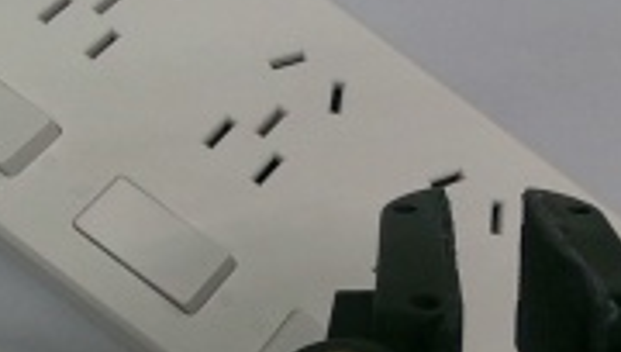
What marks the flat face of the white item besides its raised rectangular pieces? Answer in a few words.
Small dark slots in groups
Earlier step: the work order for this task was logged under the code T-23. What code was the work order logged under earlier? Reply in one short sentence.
The work order was logged under the code T-23.
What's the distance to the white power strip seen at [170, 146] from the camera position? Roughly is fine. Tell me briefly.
16 centimetres or so.
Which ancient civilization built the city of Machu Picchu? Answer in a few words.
The Inca civilization
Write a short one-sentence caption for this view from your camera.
A dark gripper hovers over a white power strip with slotted outlets.
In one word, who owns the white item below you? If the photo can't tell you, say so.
Unknown
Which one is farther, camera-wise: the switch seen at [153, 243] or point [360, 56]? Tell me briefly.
Point [360, 56], I'd say.
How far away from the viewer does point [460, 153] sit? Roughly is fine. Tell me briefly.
That's 17 centimetres.
